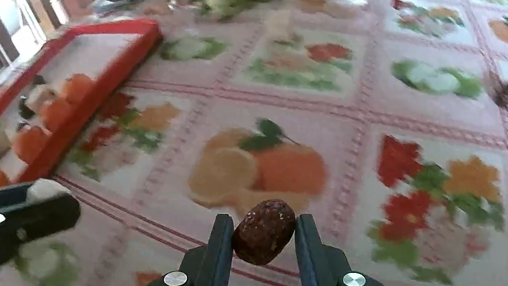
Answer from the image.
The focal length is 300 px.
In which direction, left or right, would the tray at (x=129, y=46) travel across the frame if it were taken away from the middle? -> left
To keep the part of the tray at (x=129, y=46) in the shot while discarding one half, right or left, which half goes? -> right
